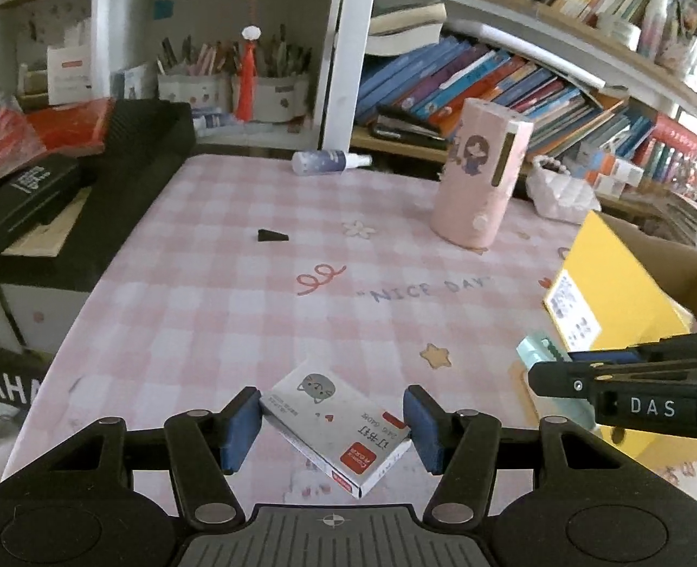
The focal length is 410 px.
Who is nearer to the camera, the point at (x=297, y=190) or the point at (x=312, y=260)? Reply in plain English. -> It looks like the point at (x=312, y=260) is nearer.
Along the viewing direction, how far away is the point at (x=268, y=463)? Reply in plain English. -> Around 22.4 cm.
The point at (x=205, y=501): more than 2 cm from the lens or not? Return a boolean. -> true
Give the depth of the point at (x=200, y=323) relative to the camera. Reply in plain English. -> I'd estimate 30.3 cm.
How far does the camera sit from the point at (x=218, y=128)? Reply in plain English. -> I'd say 62.4 cm.
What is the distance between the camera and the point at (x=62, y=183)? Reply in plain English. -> Maybe 35.2 cm.
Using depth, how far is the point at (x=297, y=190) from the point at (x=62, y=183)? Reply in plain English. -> About 29.1 cm.
